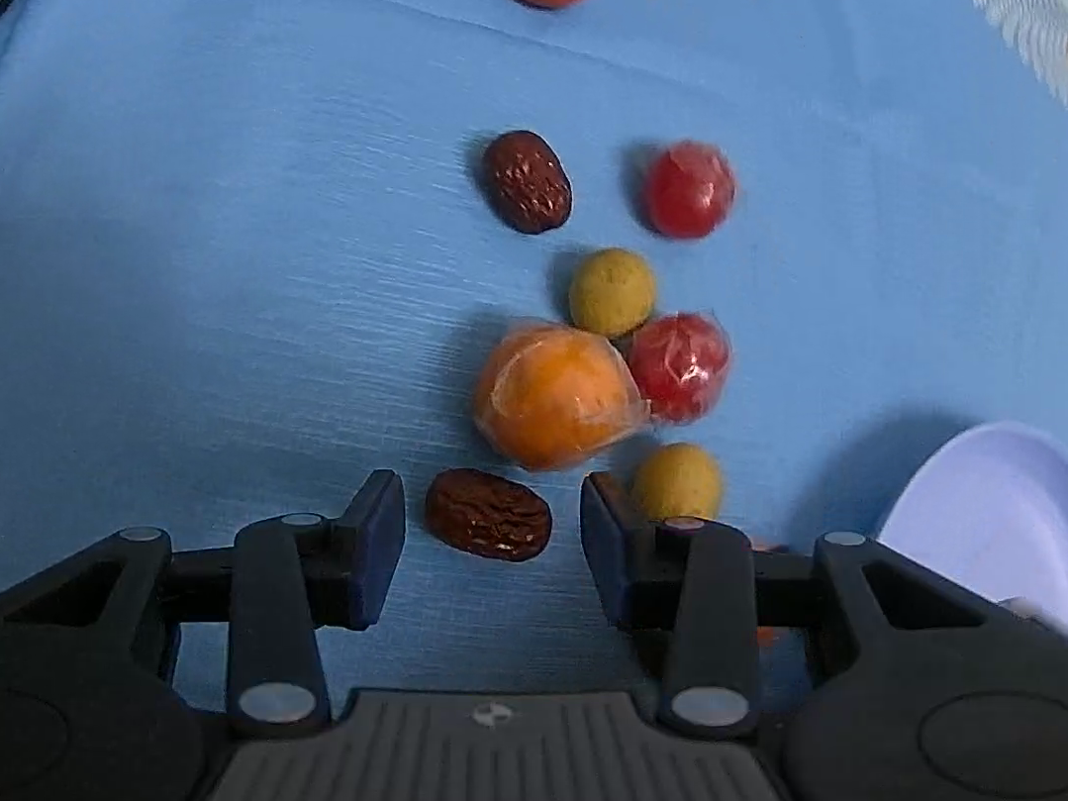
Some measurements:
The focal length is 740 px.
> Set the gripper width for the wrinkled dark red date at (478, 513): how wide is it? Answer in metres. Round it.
~0.02m
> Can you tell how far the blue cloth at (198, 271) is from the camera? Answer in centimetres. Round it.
~19cm
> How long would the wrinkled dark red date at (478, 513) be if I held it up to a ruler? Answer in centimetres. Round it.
~3cm
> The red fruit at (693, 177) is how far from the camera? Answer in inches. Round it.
~9in
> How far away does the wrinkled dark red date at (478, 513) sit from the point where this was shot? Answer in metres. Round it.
~0.18m
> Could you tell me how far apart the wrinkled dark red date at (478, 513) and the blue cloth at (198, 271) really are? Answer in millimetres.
~101mm
